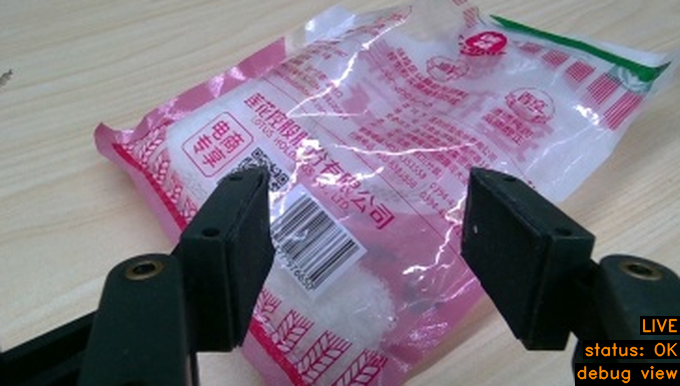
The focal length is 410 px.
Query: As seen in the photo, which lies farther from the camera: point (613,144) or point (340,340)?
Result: point (613,144)
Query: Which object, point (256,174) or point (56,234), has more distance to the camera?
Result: point (56,234)
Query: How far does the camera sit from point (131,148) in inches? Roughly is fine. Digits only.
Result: 7
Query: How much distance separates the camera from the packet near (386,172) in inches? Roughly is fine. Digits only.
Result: 6
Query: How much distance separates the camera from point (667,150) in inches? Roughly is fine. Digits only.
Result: 8
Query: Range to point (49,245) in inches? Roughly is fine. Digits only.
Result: 6
